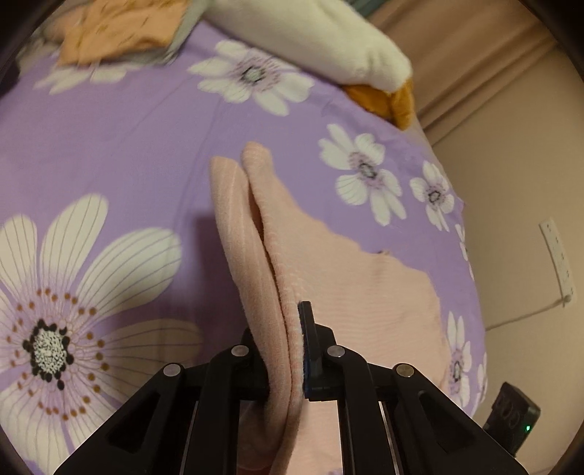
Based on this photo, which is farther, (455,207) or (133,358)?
(455,207)

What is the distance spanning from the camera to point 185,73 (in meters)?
0.263

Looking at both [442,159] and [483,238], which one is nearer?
[483,238]

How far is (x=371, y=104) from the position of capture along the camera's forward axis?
42.8 cm

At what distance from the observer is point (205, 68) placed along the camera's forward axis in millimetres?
294

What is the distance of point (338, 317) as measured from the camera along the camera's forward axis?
208 millimetres

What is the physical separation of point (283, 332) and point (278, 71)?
1.538ft

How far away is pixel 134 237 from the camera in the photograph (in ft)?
0.480

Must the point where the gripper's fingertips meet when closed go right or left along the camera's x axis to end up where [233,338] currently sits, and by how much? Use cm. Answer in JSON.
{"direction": "left", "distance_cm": 4.4}

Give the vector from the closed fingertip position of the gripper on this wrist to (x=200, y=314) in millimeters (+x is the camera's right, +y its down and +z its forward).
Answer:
(-67, 11, 22)

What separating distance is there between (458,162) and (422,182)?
88.6 centimetres

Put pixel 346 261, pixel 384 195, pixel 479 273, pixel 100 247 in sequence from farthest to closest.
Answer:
pixel 479 273
pixel 384 195
pixel 346 261
pixel 100 247

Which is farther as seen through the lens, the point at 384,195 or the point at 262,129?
the point at 384,195

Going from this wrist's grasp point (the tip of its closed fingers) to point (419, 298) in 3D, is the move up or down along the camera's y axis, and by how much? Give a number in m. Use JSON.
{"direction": "down", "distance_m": 0.037}

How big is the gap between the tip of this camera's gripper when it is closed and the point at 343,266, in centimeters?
13.3

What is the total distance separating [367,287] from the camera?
0.252m

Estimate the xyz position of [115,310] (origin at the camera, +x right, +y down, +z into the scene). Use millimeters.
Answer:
(-123, 41, 118)

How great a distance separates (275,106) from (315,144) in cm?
10.3

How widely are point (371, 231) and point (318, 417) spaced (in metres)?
0.259

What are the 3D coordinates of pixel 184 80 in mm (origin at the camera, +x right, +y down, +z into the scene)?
(-173, -277, 256)

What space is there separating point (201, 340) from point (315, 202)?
0.206 meters

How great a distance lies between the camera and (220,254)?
0.597ft

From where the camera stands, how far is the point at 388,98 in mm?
407

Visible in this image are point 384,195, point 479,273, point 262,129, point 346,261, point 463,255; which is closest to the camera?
point 346,261

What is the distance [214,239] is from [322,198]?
162 millimetres

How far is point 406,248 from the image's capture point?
0.364 m

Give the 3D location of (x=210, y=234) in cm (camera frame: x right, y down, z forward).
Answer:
(-7.0, -1.5, 18.5)
